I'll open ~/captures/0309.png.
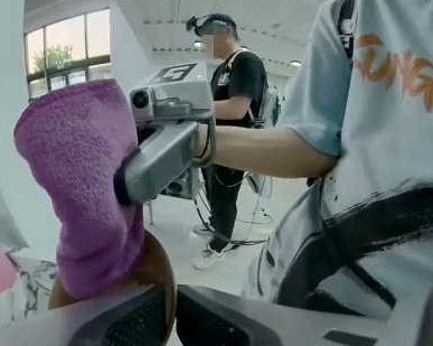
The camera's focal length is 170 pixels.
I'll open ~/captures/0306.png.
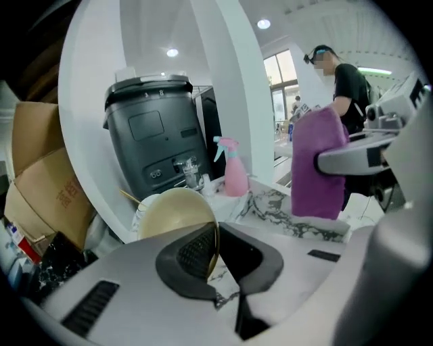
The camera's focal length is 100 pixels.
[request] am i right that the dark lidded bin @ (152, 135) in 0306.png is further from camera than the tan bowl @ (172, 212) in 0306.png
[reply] yep
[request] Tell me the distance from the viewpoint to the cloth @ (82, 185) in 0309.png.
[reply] I'd say 5.9 cm.
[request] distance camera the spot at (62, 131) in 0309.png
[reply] Depth: 5.5 cm.
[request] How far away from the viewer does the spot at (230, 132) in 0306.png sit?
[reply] It's 54.9 cm away.
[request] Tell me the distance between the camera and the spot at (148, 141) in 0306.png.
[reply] 43.8 cm from the camera.
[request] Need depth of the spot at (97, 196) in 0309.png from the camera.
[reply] I'd say 6.4 cm.
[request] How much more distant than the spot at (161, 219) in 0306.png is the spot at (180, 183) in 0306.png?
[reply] Something like 45.8 cm.
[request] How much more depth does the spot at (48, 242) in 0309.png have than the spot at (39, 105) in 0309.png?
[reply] 32.8 cm.
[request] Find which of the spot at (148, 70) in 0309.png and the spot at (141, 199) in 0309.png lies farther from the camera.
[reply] It would be the spot at (148, 70) in 0309.png.
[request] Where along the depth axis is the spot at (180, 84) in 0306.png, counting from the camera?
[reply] Depth: 43.9 cm.
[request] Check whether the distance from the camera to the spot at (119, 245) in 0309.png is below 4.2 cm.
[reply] nope
